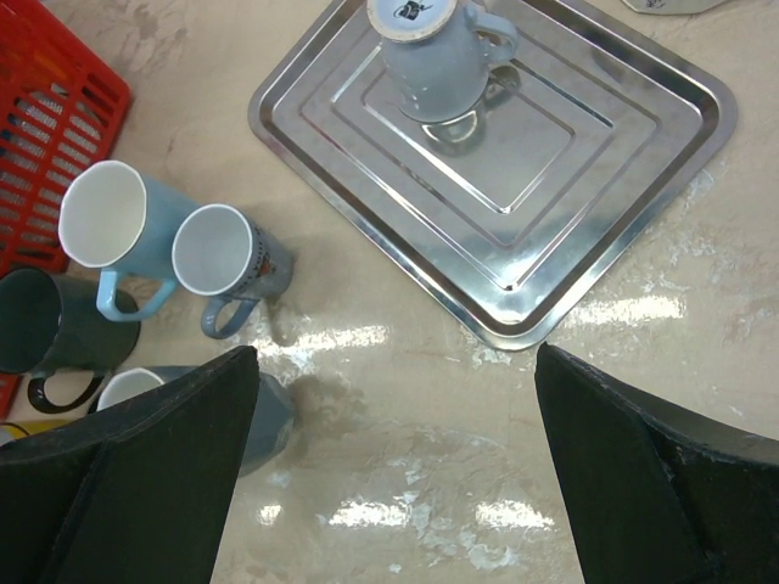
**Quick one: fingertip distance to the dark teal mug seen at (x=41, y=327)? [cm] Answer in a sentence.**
From the end effector fingertips to the dark teal mug seen at (x=41, y=327) it is 44.0cm.

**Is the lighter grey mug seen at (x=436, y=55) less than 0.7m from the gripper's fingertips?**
yes

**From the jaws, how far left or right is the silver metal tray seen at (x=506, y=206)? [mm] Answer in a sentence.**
The arm's lateral step to align the jaws with the silver metal tray seen at (x=506, y=206) is 87mm right.

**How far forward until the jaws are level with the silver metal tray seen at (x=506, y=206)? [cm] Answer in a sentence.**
Counting only the direction the gripper points, the silver metal tray seen at (x=506, y=206) is ahead of the jaw tips by 22.1cm.

